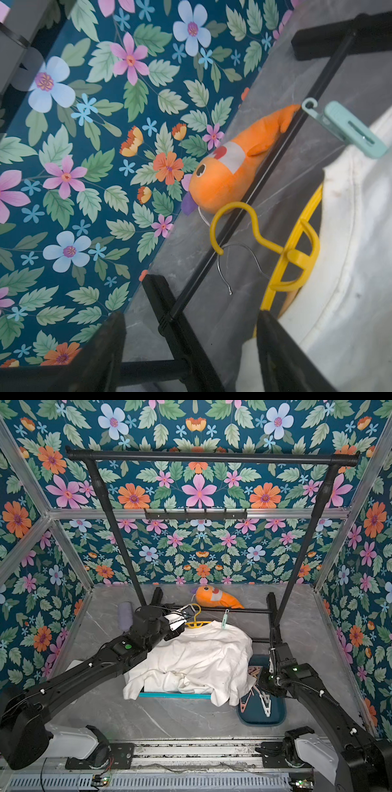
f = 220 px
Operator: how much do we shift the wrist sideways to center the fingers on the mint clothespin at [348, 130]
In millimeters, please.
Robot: right: 120mm
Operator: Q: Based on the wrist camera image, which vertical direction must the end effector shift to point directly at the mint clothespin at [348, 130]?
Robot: up
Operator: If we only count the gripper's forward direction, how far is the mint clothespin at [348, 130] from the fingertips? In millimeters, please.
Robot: 111mm
